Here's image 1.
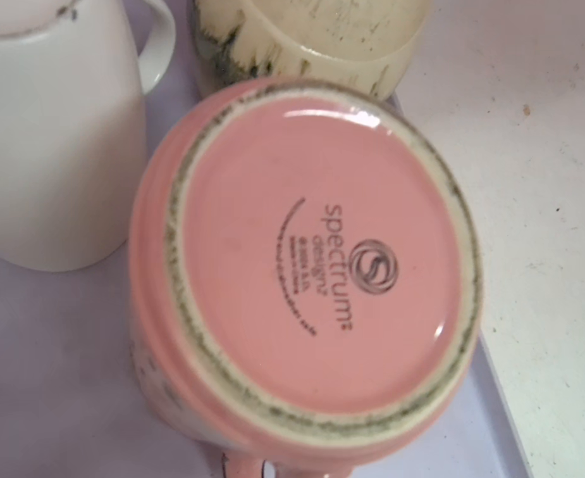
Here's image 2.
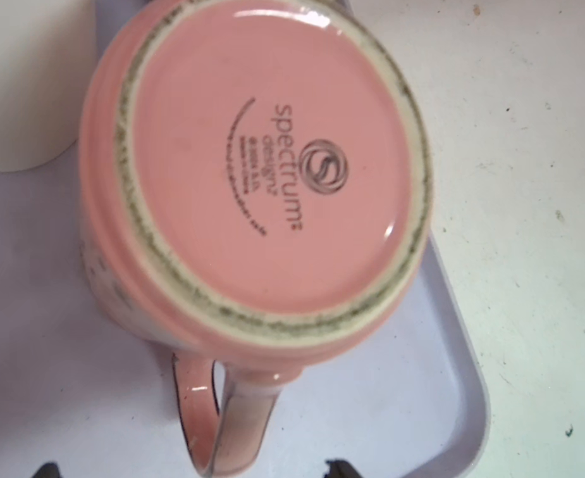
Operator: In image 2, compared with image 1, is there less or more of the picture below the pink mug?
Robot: More
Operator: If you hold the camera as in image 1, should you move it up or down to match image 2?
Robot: Down
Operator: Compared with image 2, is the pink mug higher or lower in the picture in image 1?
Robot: Lower
